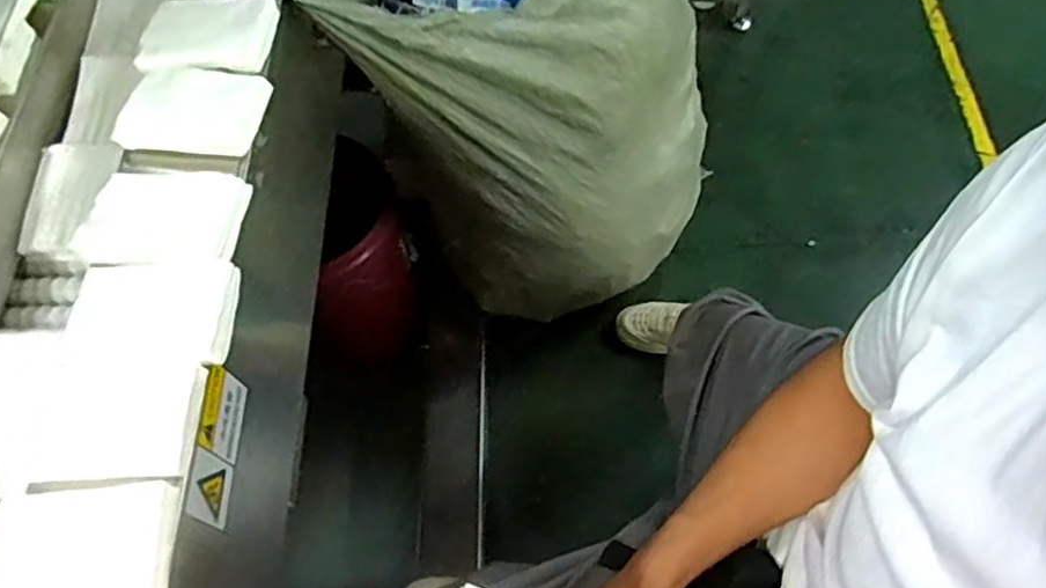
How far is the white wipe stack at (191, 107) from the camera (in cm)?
54.5
